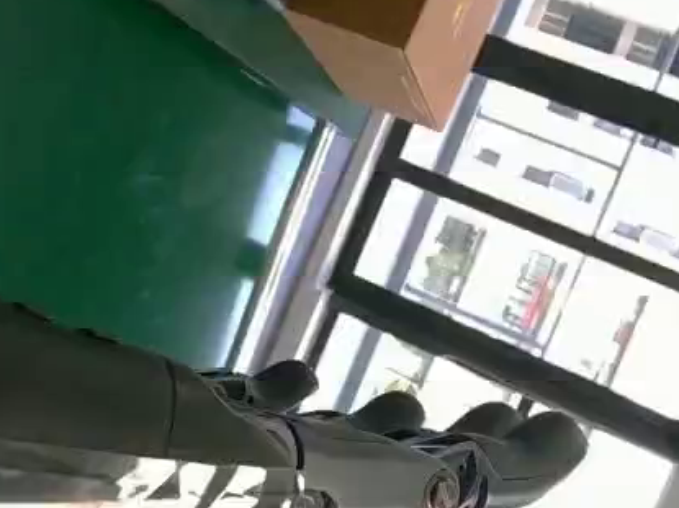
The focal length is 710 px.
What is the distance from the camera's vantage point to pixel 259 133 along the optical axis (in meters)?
0.721

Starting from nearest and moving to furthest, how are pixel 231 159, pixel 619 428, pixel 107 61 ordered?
pixel 107 61 < pixel 231 159 < pixel 619 428

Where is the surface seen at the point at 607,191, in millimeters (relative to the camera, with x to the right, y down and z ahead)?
(1044, -242, 2666)

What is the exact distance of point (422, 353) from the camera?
289.4 cm

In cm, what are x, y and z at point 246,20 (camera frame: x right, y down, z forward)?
(-7.1, -18.0, 54.4)

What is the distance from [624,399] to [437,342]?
74.7 centimetres

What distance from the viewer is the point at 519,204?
9.055 ft

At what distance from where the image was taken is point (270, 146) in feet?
2.466

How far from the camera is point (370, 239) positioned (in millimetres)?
2903

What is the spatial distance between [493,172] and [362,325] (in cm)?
82.9

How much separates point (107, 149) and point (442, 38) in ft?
0.946

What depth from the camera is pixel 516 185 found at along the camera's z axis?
276.4 centimetres

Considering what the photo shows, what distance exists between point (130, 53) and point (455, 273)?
95.17 inches

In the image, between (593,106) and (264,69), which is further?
(593,106)

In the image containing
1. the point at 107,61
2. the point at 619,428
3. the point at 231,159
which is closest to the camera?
the point at 107,61

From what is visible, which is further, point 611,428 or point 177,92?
point 611,428

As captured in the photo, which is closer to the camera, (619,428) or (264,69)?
(264,69)

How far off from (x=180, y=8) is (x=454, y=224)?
2423 mm

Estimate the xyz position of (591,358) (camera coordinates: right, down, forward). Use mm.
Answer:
(981, 407, 2692)

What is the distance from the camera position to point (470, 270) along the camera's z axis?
281.5 centimetres

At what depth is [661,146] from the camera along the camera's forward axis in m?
2.615

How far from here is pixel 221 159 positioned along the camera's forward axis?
2.226ft

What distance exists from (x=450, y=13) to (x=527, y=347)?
2333 mm
